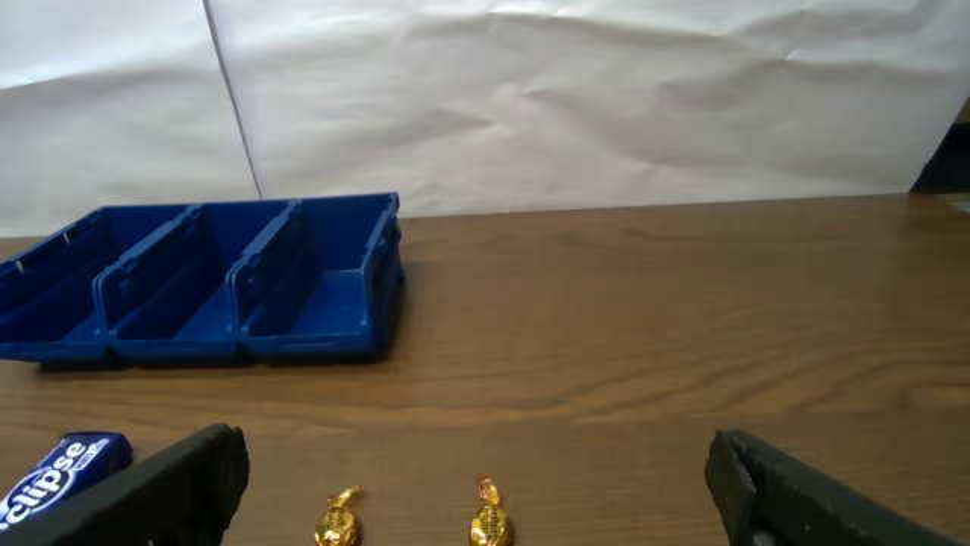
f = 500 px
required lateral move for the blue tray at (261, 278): Left.
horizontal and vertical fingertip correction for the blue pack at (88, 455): Left 231 millimeters and down 152 millimeters.
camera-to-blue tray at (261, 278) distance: 383 millimeters.
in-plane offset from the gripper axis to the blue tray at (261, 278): Left 176 millimeters and down 108 millimeters.
